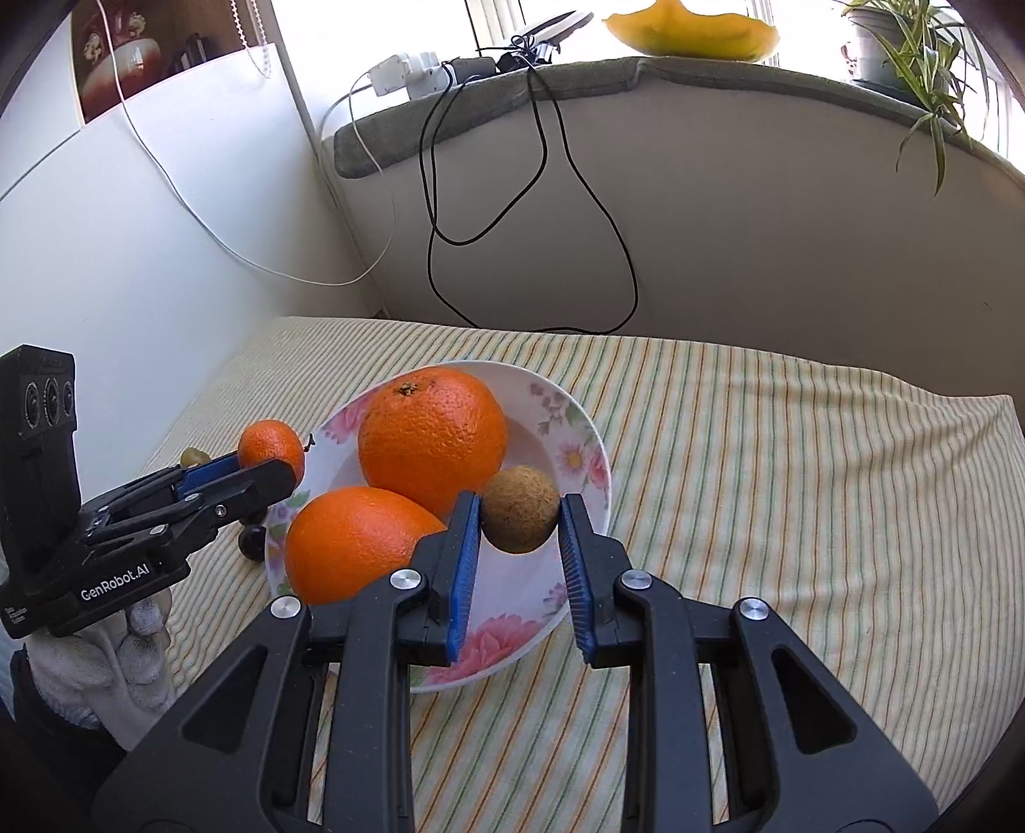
If the picture were gradually cropped from its left side, which of the dark fruit seen at x=252, y=542 or the small brown fruit seen at x=519, y=516 would survive longer? the small brown fruit
Moving at the same steady speed straight from the camera, which could the gripper reach first, the dark fruit seen at x=252, y=542 or the small brown fruit seen at x=519, y=516? the small brown fruit
Leave the rightmost of the two items and take the other. Which one gets taken, the small brown fruit seen at x=519, y=516 or the dark fruit seen at x=252, y=542? the dark fruit
If the dark fruit seen at x=252, y=542 and the small brown fruit seen at x=519, y=516 were towed in a line straight toward the camera, would the dark fruit seen at x=252, y=542 be in front? no
